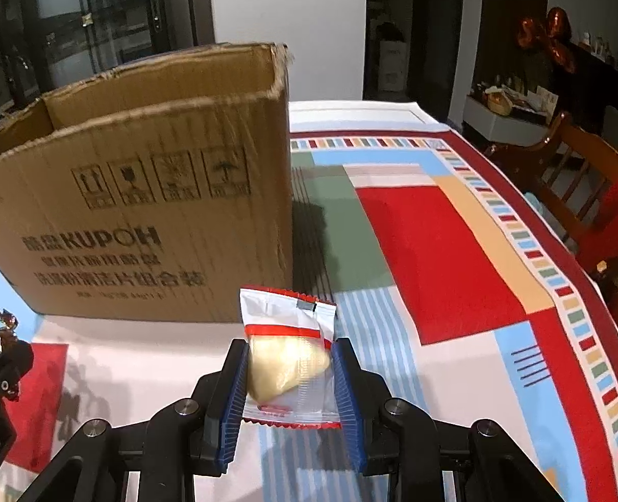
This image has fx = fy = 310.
The camera's distance to the spot at <355, 124> comes out to 46.9 centimeters.
Comparing the spot at <116, 93> with the spot at <436, 214>, the nearer to the camera is the spot at <116, 93>.
Relative to the camera, the spot at <447, 119> is deeper than the spot at <339, 46> by 134.1 centimeters.
In camera coordinates, the spot at <440, 59> has a depth of 230.2 centimeters.
The camera's distance to the spot at <95, 177> comes out to 11.2 centimeters.
